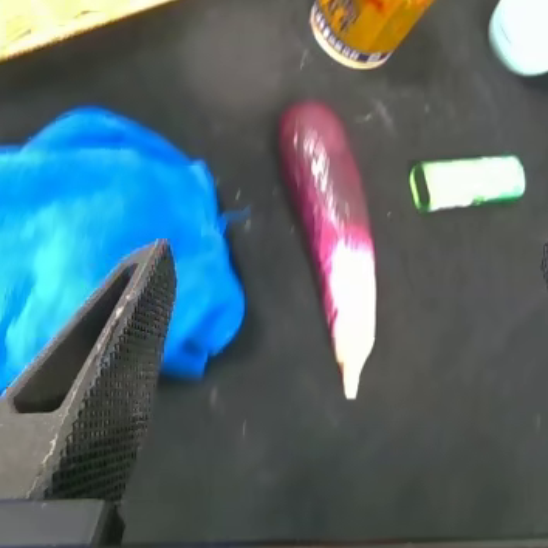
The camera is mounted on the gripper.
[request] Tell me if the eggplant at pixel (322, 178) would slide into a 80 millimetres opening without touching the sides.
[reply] Yes
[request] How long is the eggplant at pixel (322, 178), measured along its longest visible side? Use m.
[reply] 0.150
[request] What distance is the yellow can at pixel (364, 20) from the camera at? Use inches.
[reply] 12.4
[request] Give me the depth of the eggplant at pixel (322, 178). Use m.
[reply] 0.281
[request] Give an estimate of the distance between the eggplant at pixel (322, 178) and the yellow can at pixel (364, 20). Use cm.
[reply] 11.4
